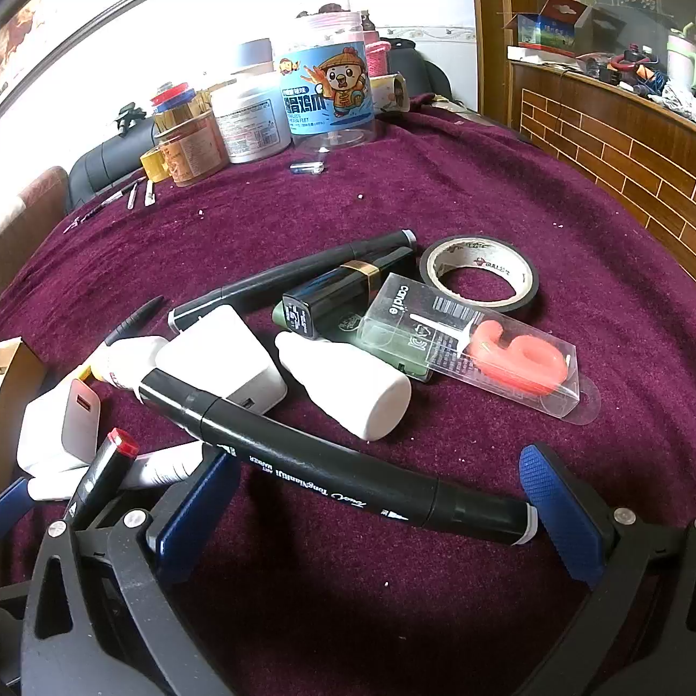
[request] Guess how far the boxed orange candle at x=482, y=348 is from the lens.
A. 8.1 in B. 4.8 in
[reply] B. 4.8 in
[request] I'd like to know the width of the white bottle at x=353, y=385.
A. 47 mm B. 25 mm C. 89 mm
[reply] B. 25 mm
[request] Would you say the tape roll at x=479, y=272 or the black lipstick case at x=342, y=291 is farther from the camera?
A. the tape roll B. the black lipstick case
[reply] A. the tape roll
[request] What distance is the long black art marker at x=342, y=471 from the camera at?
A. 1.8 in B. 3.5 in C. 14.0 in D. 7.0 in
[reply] B. 3.5 in
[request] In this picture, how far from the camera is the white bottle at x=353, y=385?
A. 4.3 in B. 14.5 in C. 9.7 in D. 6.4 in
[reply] A. 4.3 in
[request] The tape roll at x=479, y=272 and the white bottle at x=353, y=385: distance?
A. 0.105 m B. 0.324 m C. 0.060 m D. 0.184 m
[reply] A. 0.105 m
